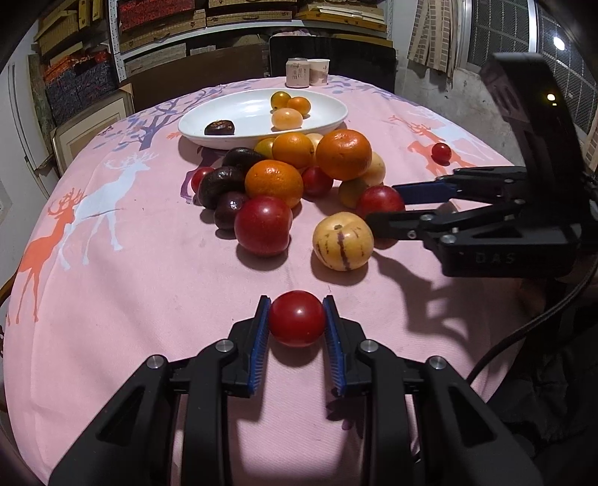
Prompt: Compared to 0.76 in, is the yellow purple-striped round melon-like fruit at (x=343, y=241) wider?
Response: yes

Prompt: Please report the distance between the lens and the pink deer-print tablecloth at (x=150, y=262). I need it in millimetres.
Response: I'd say 154 mm.

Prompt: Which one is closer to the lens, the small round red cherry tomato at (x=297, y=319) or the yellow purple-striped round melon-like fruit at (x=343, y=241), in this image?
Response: The small round red cherry tomato sits closer.

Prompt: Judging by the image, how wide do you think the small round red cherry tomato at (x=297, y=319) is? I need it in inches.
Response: roughly 1.0 in

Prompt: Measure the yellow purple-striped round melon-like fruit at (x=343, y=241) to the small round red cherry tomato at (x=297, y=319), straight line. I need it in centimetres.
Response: Straight line: 5.6 cm.

